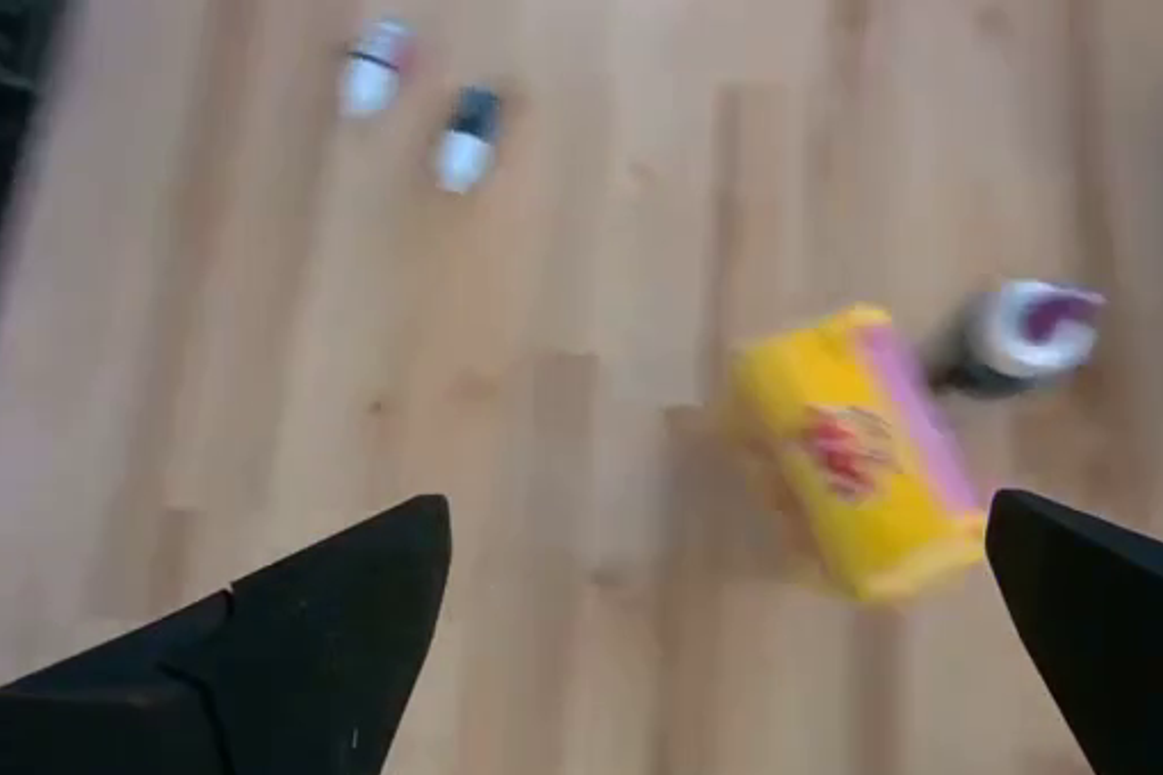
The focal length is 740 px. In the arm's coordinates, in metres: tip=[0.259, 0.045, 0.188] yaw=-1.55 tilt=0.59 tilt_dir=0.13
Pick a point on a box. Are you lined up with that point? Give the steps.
Box: pixel (858, 457)
Spot straight below the gripper: (728, 562)
Error right in the image ≈ 0.031 m
Error up in the image ≈ 0.023 m
Image right, in the arm's axes = (cos(yaw), sin(yaw)) = (cos(-1.55), sin(-1.55)) = (0.021, -1.000)
Image up, in the arm's axes = (-sin(yaw), cos(yaw)) = (1.000, 0.021)
Move = error right * image right + error up * image up = 0.031 * (0.021, -1.000) + 0.023 * (1.000, 0.021) = (0.024, -0.031) m
Target = tip + move = (0.259, 0.045) + (0.024, -0.031) = (0.283, 0.014) m
Length of the move = sqrt(0.024^2 + (-0.031)^2) = 0.039 m
Lined up (within 0.02 m)? 0.039 >= 0.02, so no
